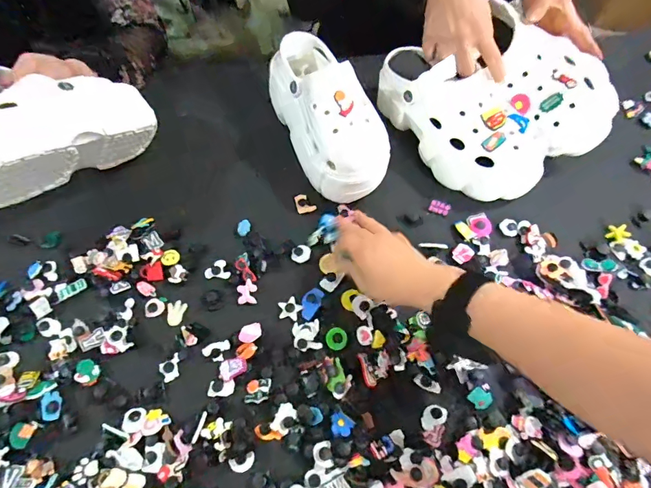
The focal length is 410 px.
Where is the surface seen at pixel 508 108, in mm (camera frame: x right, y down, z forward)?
(231, -171, 511)

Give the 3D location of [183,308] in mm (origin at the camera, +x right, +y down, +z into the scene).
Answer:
(-165, 75, 471)

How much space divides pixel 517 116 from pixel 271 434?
1.519ft

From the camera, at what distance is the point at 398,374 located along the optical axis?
0.427 meters

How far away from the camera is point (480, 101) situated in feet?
1.669

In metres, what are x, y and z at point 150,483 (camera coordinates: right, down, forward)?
(-0.166, 0.227, 0.384)

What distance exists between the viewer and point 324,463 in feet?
1.261

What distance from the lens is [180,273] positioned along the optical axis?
48.6cm

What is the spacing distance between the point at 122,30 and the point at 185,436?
24.42 inches

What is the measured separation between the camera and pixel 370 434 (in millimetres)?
402

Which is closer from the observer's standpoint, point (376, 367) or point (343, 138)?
point (376, 367)

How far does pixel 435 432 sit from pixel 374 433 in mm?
60

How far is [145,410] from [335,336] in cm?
21.0

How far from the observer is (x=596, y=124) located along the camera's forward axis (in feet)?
1.657

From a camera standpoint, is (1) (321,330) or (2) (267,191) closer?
(1) (321,330)

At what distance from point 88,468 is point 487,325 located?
1.293 feet

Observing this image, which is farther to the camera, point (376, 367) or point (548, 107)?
point (548, 107)

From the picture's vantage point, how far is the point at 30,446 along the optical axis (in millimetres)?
397

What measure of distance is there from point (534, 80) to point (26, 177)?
62.8 centimetres

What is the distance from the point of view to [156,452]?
0.395 meters

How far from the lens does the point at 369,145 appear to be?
500mm
